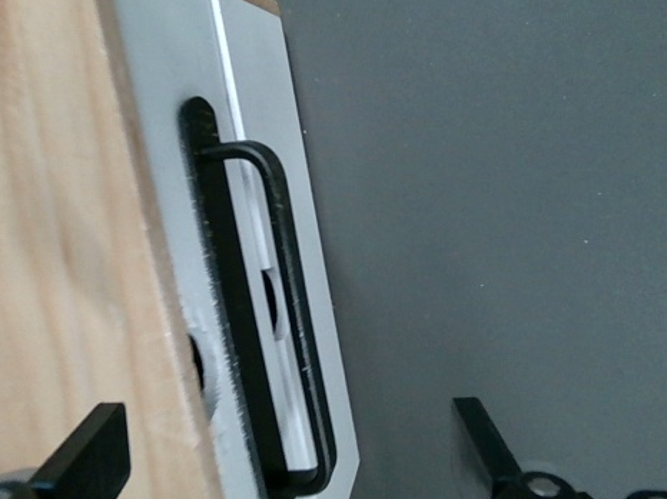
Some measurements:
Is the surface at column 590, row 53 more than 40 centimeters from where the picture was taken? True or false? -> false
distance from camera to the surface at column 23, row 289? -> It's about 20.4 centimeters away.
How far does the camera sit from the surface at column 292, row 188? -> Roughly 34.0 centimeters from the viewpoint.
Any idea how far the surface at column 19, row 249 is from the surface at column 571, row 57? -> Best guess: 31.6 centimeters.
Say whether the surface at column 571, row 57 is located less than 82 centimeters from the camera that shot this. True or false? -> true
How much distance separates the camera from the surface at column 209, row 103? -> About 23.4 centimeters from the camera.
